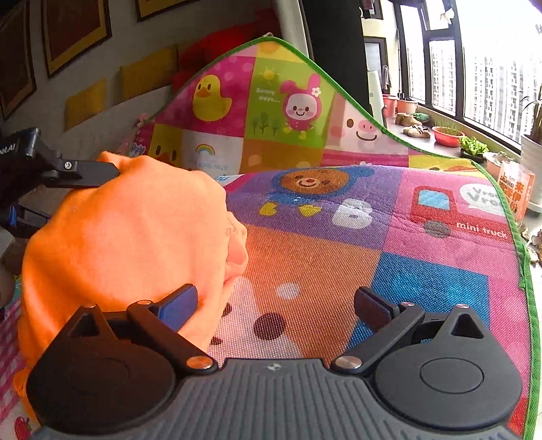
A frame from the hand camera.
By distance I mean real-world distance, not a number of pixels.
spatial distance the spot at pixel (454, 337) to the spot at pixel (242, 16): 152 centimeters
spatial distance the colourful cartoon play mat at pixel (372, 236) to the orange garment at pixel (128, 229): 19 centimeters
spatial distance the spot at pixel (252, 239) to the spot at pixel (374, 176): 17 centimeters
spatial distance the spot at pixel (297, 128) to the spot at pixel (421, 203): 39 centimeters
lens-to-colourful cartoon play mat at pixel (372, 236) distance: 21 centimeters
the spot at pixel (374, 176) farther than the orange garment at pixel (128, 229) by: 18 centimeters
